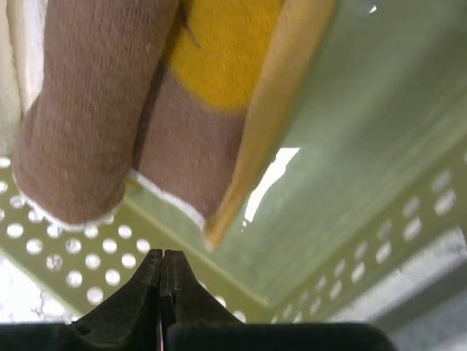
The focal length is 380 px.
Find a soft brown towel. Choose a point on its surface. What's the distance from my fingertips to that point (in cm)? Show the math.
Where the fingertips would meet: pixel (166, 257), depth: about 14.9 cm
Soft brown towel: pixel (105, 35), depth: about 13.4 cm
Ahead = object depth - fingertip depth = 13.4 - 14.9 = -1.5 cm
Right of the fingertips: about -2.1 cm
Down from the fingertips: about -8.1 cm
Straight-line distance = sqrt(ahead^2 + right^2 + down^2) = sqrt((-1.5)^2 + (-2.1)^2 + (-8.1)^2) = 8.5 cm
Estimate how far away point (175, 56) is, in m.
0.155
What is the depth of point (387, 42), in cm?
14.3
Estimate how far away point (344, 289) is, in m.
0.164
